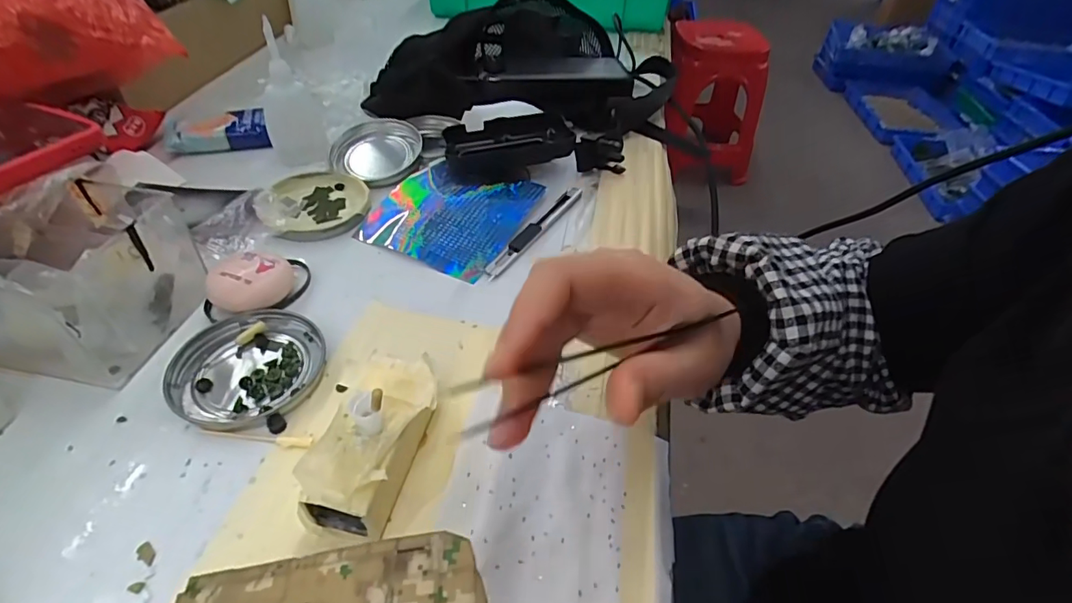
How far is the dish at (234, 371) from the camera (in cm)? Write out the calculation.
Opposite edges: (164, 400), (324, 339)
Physical size across the line of sight ≈ 9.6 cm
Size in the image = √((324 − 164)² + (400 − 339)²) = 171 px
Focal length ≈ 520 px
Depth = focal length × physical size ÷ size in the image = 520 × 9.6 ÷ 171 = 29.2 cm
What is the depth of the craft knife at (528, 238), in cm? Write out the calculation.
Opposite edges: (487, 275), (579, 187)
Physical size across the line of sight ≈ 9.8 cm
Size in the image = √((579 − 487)² + (275 − 187)²) = 127 px
Depth = focal length × physical size ÷ size in the image = 520 × 9.8 ÷ 127 = 40.1 cm
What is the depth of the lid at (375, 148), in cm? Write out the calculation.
Opposite edges: (329, 153), (421, 153)
Physical size across the line of sight ≈ 8.1 cm
Size in the image = 421 − 329 = 92 px
Depth = focal length × physical size ÷ size in the image = 520 × 8.1 ÷ 92 = 45.8 cm
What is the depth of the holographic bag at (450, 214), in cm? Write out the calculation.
Opposite edges: (355, 237), (545, 187)
Physical size across the line of sight ≈ 15.4 cm
Size in the image = √((545 − 355)² + (237 − 187)²) = 196 px
Depth = focal length × physical size ÷ size in the image = 520 × 15.4 ÷ 196 = 40.9 cm
